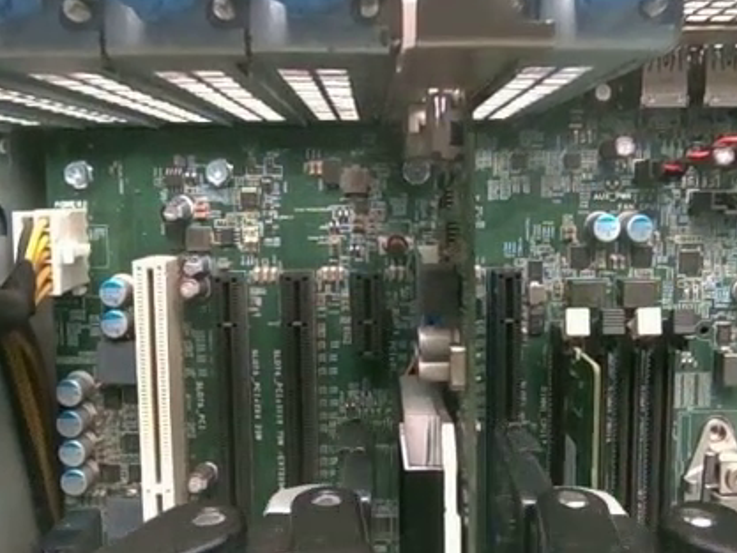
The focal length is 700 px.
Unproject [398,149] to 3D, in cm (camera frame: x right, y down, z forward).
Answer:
(0.9, -3.8, 20.5)

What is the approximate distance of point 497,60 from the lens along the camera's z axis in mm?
107

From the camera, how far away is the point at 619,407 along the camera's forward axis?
208 millimetres

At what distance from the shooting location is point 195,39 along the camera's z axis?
0.097 metres

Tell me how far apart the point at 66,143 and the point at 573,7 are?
162 mm

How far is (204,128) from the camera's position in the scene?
20.5 centimetres

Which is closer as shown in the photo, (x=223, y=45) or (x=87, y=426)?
(x=223, y=45)

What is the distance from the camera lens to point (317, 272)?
20.9 cm

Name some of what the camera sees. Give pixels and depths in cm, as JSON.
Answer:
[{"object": "thin green-and-black gpu card", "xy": [430, 490], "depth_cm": 13.5}]

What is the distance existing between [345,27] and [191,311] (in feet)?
0.429

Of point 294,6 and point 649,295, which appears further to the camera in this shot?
point 649,295

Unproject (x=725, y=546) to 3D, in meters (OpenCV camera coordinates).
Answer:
(0.048, 0.037, 0.093)

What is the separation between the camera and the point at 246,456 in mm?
213

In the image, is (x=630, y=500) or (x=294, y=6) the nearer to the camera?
(x=294, y=6)

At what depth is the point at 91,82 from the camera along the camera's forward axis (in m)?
0.122

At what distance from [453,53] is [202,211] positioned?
12.2 cm

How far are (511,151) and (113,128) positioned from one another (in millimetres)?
118

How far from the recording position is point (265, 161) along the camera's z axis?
0.675 ft
